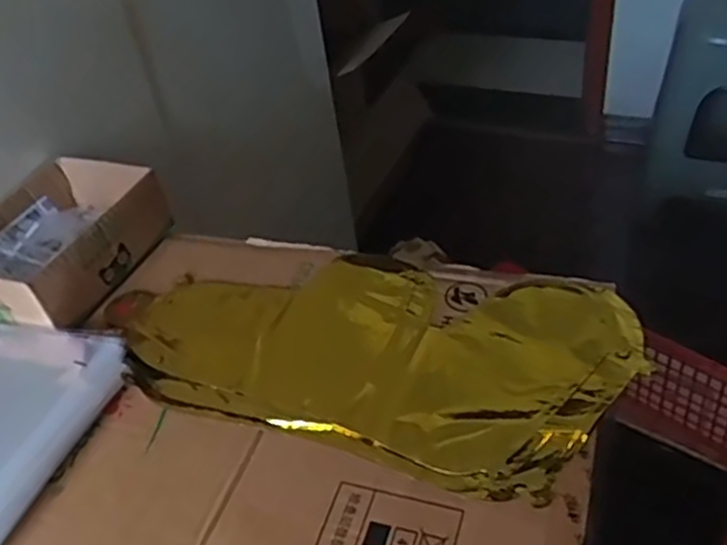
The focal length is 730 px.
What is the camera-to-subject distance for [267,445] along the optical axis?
0.558 metres

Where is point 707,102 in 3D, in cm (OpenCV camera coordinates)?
(107.3, -53.1, 223.1)

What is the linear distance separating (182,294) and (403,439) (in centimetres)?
26.9

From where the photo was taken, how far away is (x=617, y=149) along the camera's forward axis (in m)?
2.412

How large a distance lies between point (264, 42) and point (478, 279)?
0.888 m

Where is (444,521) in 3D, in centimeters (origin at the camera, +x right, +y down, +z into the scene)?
(5.6, 17.0, 49.6)

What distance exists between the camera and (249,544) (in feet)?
1.652

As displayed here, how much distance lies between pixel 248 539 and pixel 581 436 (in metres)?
0.252

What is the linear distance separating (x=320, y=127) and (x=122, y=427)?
3.389 ft

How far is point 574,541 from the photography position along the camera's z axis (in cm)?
47.8

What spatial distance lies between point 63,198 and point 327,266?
0.303 m

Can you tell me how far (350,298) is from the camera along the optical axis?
0.669m

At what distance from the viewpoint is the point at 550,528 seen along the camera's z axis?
48.3 centimetres

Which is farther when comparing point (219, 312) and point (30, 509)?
point (219, 312)

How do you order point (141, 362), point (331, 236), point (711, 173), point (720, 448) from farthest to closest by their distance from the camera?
point (711, 173) → point (331, 236) → point (720, 448) → point (141, 362)

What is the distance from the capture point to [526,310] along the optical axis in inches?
25.46

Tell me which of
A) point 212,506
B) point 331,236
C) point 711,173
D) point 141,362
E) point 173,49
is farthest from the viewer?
point 711,173

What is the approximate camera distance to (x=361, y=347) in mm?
627

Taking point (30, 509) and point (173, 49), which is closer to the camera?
point (30, 509)

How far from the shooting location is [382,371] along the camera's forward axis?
60.7cm

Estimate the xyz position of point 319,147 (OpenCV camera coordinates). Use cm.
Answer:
(-9.1, -26.2, 153.4)

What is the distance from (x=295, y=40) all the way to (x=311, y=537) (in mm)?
1099

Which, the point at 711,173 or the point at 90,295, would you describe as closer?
the point at 90,295
